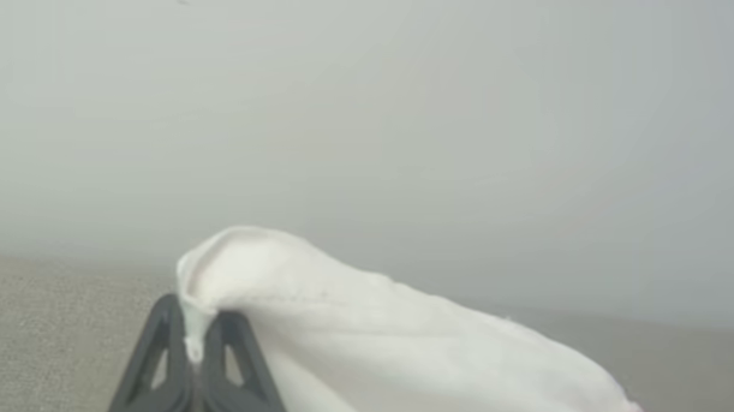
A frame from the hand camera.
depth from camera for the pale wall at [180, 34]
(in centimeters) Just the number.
50.6
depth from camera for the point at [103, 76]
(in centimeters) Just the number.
50.9
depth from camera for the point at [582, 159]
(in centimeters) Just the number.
62.3
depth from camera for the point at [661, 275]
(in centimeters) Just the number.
69.9
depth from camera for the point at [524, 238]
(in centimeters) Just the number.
65.1
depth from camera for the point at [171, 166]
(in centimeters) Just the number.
55.6
